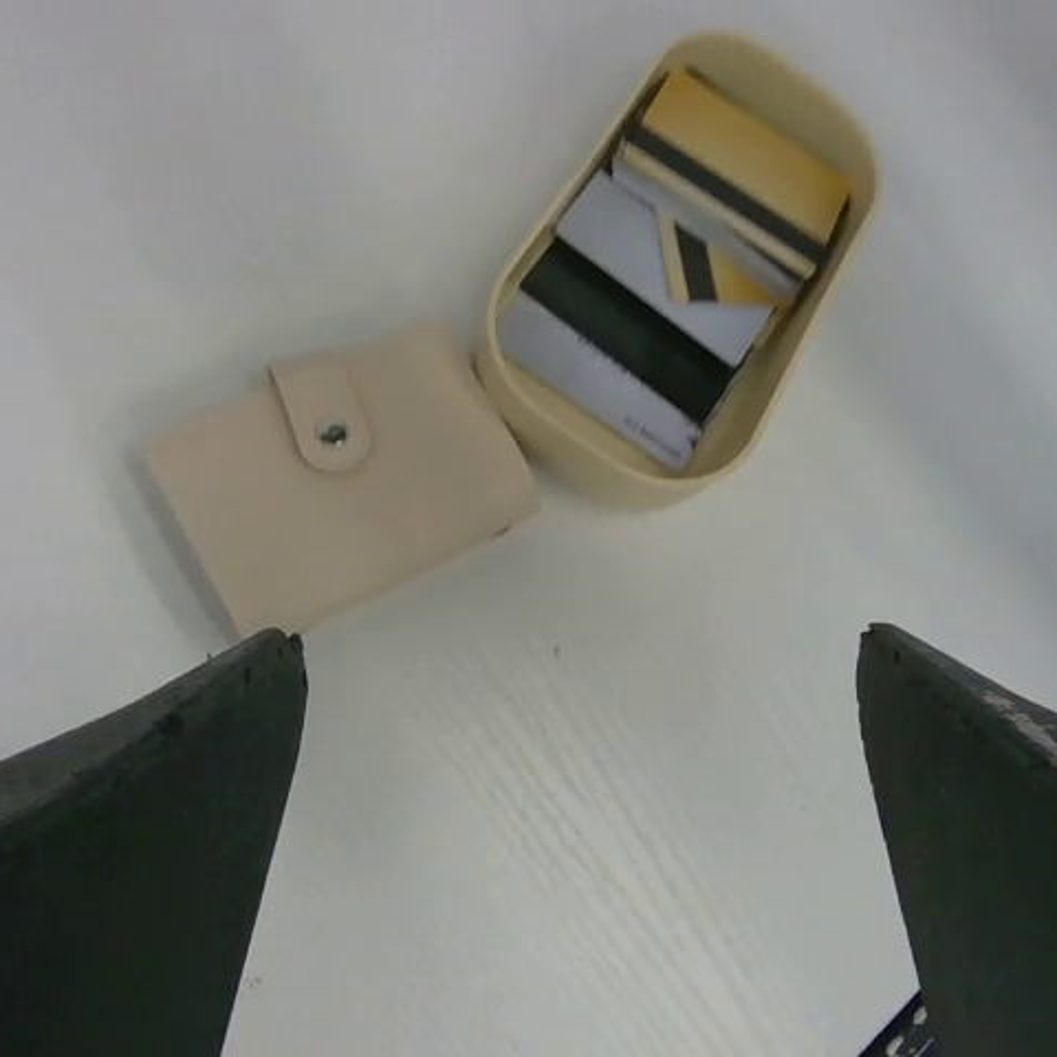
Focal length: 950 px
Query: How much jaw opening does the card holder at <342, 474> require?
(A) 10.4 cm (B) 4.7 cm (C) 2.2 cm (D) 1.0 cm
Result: A
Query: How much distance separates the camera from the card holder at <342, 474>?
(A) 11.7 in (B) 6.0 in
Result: A
